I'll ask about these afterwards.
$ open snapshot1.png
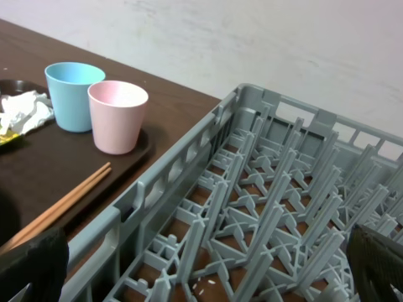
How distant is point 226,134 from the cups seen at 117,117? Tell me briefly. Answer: Around 7.1 inches, point to point.
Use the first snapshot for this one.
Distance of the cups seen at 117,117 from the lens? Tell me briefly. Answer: The cups seen at 117,117 sits about 13.3 inches away.
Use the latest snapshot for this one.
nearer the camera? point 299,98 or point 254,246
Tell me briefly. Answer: point 254,246
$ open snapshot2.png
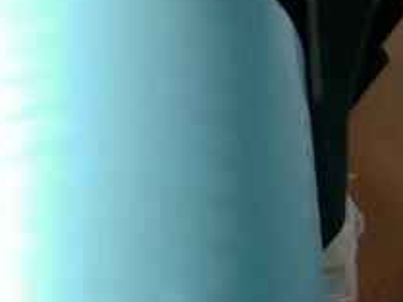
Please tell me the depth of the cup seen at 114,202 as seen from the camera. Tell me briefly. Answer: 3.1 inches from the camera.
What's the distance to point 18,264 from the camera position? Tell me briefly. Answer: The camera is 2.9 inches from point 18,264.
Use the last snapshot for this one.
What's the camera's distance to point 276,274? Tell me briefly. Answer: Somewhere near 3.4 inches.
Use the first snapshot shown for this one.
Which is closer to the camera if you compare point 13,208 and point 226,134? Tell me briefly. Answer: Going with point 13,208.
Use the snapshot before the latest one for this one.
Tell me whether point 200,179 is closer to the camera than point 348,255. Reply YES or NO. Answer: NO
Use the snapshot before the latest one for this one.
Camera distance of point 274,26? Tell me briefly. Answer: It's roughly 20.5 inches from the lens.
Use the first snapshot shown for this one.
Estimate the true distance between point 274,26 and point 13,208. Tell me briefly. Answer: Estimated: 20.0 inches.
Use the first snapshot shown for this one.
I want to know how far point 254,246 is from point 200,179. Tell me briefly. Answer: That's roughly 4.5 inches.
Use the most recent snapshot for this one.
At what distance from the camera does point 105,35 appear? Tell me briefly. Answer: 3.3 inches or so.
